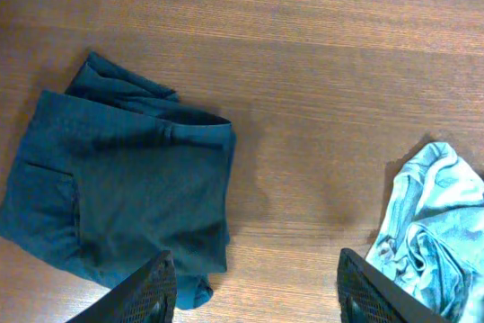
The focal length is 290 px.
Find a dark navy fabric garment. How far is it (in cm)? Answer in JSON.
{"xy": [115, 198], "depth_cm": 31.8}
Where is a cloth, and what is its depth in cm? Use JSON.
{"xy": [458, 249], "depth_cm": 36.9}
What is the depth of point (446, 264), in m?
0.368
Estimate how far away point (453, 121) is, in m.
0.383
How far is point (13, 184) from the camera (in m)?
0.356
